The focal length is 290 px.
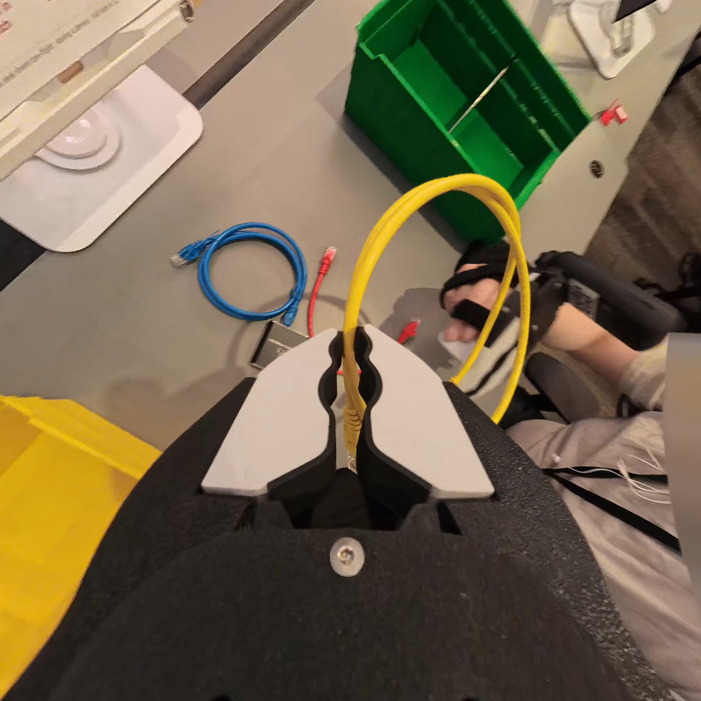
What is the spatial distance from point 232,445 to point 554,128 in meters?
0.610

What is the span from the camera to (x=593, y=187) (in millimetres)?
556

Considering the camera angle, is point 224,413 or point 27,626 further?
point 27,626

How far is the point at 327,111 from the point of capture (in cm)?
40.4

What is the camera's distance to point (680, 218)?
5.823 feet

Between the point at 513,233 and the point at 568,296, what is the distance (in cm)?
15.2

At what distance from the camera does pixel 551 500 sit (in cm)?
6.2

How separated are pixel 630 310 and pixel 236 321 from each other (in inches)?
15.01

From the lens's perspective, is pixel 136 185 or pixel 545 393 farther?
pixel 545 393

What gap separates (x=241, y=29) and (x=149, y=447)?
0.521 meters

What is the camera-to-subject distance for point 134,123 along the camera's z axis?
330 millimetres

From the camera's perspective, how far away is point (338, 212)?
40.2 centimetres

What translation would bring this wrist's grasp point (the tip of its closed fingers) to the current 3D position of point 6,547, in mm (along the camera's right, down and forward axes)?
(-328, 197, 138)

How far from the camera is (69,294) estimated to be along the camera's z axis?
12.13 inches

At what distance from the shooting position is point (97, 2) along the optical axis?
0.192 meters

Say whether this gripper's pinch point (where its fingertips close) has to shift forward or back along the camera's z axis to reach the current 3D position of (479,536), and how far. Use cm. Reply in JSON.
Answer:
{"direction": "back", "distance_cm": 8.8}

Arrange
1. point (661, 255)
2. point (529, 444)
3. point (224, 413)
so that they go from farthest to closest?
point (661, 255)
point (529, 444)
point (224, 413)

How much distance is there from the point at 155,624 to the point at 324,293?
14.50 inches

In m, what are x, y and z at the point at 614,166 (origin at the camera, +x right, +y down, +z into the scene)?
(0.516, -0.360, 0.576)

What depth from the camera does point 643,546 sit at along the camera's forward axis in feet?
1.157

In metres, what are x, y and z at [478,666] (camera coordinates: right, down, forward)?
(0.017, 0.042, 0.039)

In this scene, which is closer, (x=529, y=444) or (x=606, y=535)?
(x=606, y=535)

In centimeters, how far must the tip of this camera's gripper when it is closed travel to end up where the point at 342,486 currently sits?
28.6

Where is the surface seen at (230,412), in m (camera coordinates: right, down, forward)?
(-0.033, 0.017, 0.082)

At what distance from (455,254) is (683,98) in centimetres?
275.4

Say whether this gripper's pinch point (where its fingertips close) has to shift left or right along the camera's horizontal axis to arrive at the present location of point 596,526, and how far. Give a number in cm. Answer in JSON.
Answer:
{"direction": "right", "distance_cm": 32.9}

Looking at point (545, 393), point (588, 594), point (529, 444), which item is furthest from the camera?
point (545, 393)
